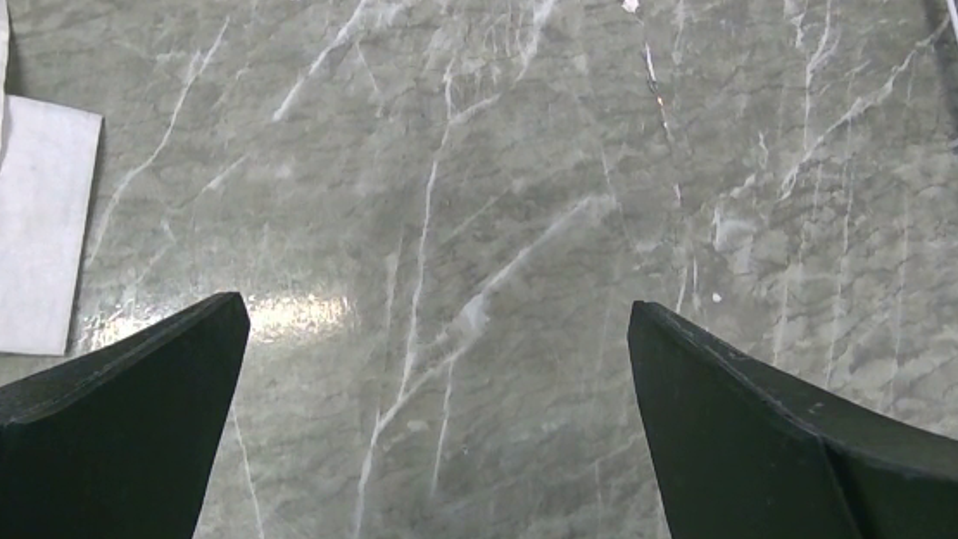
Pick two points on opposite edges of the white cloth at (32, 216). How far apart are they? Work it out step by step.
Actual span ≈ 10.7 cm
Edges: (4, 351), (56, 106)
Span in the image = √((56 − 4)² + (351 − 106)²) = 250 px
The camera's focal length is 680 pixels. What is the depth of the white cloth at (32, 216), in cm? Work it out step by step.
Distance from the camera = focal length × actual span ÷ span in the image = 680 × 10.7 ÷ 250 = 29.1 cm
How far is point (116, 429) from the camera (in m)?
0.096
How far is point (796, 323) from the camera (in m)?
0.334
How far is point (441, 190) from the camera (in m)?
0.323
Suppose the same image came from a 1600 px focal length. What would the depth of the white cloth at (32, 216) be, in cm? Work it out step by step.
Distance from the camera = focal length × actual span ÷ span in the image = 1600 × 10.7 ÷ 250 = 68.5 cm
